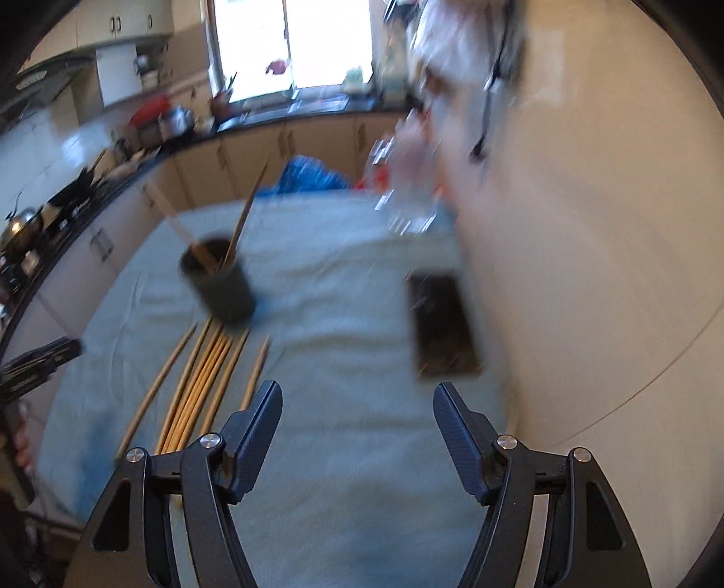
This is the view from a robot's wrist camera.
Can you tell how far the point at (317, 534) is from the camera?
Around 0.187 m.
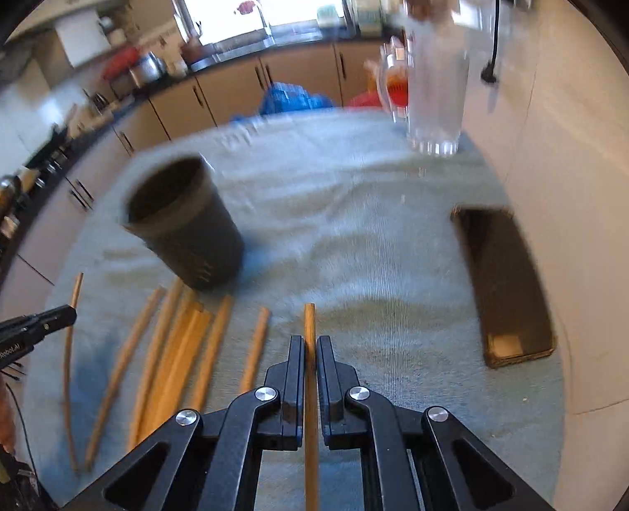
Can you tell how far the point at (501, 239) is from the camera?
Around 0.203 m.
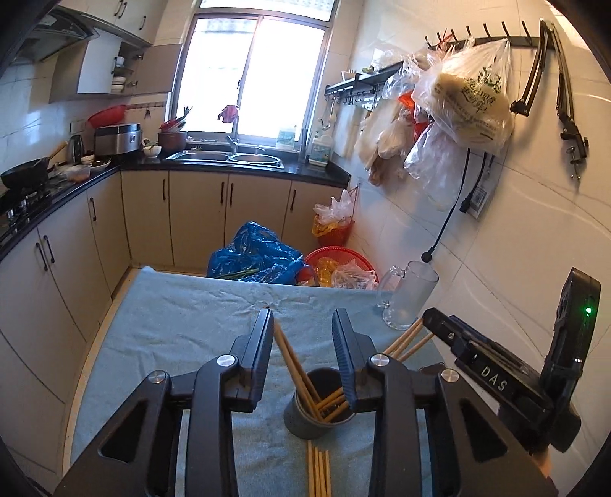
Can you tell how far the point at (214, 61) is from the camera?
Around 1.294 m.
